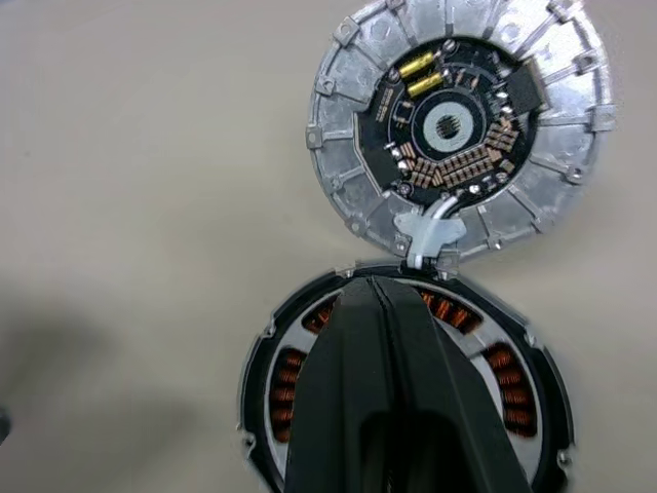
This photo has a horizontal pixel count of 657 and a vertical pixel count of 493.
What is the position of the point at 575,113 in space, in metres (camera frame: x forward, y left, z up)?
(0.118, -0.074, 0.040)

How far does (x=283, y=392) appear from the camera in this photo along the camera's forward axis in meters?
0.117

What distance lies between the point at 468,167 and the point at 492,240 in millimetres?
25

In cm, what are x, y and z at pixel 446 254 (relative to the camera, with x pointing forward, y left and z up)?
(13.7, -4.2, -0.2)

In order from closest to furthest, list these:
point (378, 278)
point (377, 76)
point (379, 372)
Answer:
point (379, 372) < point (378, 278) < point (377, 76)

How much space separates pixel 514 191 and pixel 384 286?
0.222ft

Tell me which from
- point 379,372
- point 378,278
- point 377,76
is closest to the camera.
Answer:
point 379,372

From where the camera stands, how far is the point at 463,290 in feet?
0.404

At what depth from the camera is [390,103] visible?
5.22 inches

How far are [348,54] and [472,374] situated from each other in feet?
0.341

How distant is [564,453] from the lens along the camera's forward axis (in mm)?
101

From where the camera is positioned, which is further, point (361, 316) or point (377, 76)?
point (377, 76)

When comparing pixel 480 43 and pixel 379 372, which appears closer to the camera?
pixel 379 372

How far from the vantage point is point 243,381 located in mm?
121

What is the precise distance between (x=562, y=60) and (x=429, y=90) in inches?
1.48

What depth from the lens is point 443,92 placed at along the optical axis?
0.421 ft

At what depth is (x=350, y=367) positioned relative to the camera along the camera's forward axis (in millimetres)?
63

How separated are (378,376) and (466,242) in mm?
86

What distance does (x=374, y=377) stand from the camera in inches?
2.41

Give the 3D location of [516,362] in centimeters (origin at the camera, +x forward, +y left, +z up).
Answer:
(10.8, -5.2, -3.1)

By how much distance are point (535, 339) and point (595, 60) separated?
0.264 feet

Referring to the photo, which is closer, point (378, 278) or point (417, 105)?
point (378, 278)

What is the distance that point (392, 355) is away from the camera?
6.7 centimetres
